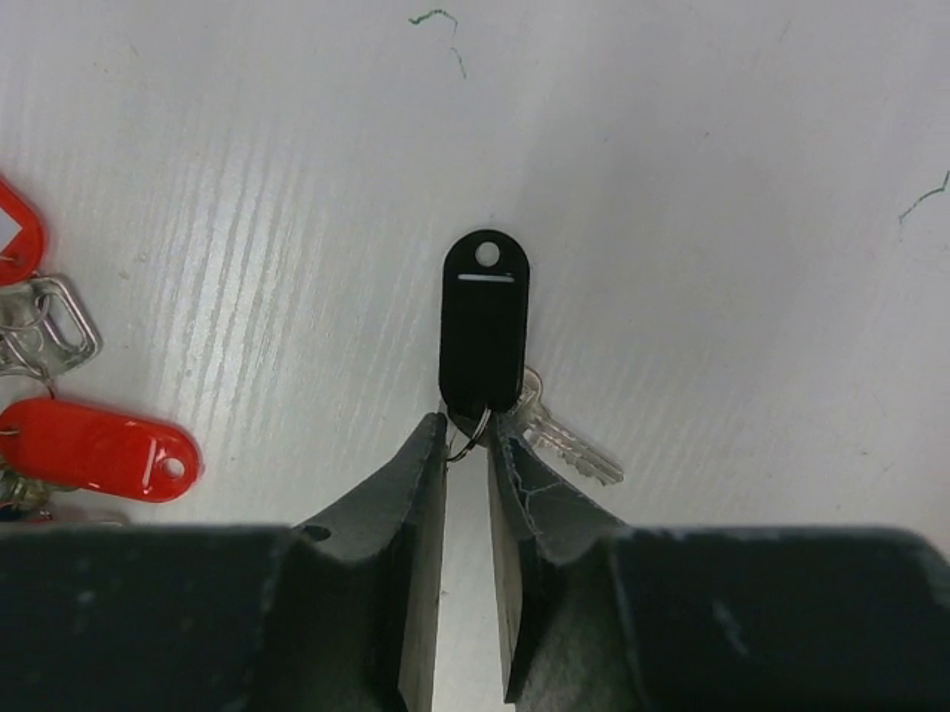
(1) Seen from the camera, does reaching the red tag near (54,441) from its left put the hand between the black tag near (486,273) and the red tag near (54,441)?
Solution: No
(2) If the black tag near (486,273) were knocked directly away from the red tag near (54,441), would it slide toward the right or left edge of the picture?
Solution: Right
